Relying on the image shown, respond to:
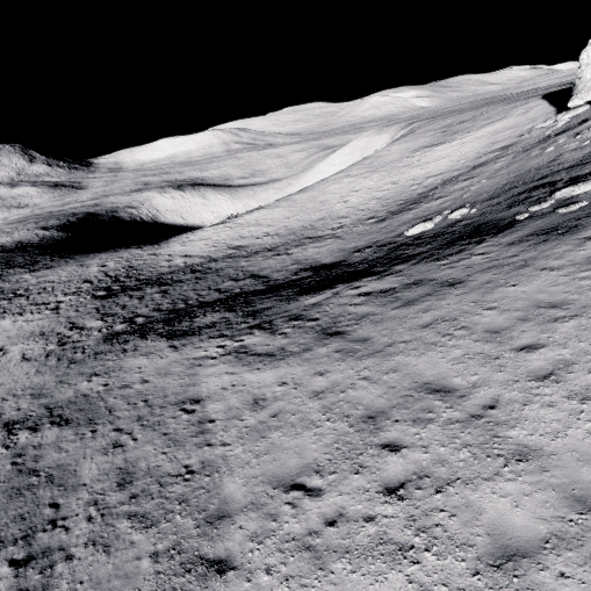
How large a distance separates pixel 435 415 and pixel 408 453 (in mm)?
1193

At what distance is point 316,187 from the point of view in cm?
5567

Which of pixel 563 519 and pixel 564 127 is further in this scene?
pixel 564 127

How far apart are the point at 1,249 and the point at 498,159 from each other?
8381 cm

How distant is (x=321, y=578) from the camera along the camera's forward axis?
631cm

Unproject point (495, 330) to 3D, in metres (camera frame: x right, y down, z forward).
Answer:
(5.58, 0.97, 9.94)

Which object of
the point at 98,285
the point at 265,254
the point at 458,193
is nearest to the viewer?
the point at 458,193

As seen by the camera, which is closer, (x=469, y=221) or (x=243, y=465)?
(x=243, y=465)

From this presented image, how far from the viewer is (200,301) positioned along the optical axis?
27.3m

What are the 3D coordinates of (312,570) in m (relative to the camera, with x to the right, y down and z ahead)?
(0.32, 4.89, 6.49)

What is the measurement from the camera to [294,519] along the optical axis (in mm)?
7562

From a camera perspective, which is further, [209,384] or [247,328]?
[247,328]

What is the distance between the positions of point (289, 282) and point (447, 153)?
102 feet

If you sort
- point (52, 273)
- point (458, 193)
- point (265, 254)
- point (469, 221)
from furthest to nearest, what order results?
point (52, 273)
point (265, 254)
point (458, 193)
point (469, 221)

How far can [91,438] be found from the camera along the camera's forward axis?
1386cm

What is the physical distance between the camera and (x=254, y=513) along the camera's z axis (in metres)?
8.13

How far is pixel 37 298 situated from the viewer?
130 ft

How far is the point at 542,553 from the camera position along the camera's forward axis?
17.1 ft

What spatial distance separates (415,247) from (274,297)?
28.1 feet

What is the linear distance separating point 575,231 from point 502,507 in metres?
11.1

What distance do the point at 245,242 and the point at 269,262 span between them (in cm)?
1204

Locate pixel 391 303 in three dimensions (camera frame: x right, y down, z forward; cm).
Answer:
(382, 33, 1434)

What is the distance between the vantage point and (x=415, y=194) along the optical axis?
118ft
